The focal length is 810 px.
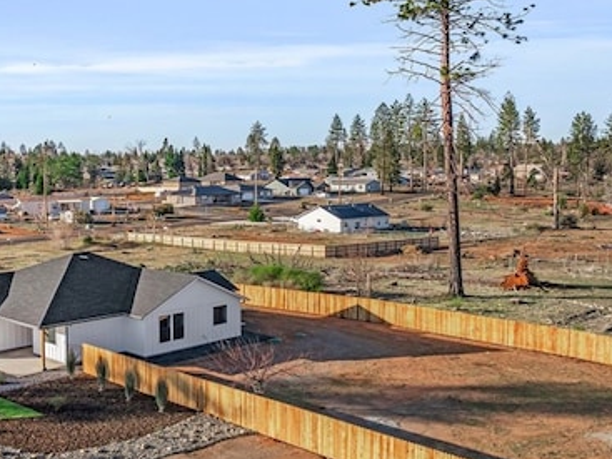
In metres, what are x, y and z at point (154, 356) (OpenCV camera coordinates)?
(-6.32, 5.29, 33.26)

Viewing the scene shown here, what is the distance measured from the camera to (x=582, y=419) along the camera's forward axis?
26.9 metres

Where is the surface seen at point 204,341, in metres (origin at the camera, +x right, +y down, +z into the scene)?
(-4.50, 4.94, 35.42)

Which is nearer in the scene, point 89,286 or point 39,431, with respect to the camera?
point 39,431

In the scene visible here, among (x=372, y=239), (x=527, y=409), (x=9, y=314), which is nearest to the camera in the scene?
(x=527, y=409)

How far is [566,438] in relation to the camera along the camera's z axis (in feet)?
82.4

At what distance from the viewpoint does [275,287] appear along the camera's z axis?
152 feet

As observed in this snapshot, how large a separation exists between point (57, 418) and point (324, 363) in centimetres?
1175

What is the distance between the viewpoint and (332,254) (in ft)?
218

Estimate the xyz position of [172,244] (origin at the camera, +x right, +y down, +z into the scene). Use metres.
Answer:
(-12.39, 1.41, 74.10)

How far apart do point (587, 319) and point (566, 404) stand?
545 inches

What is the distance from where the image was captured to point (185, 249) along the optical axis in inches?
2808

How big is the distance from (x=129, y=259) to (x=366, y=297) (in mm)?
26147

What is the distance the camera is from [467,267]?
198 feet

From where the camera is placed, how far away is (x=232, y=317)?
3669cm

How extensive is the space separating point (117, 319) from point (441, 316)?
1506cm

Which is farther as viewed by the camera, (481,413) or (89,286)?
(89,286)

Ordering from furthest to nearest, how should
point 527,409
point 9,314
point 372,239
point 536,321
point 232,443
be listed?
1. point 372,239
2. point 536,321
3. point 9,314
4. point 527,409
5. point 232,443

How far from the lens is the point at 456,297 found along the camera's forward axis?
151ft

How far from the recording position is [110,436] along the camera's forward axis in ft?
78.1

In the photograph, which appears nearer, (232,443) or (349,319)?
(232,443)

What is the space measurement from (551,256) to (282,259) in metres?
21.1

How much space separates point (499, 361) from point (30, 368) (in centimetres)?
1900
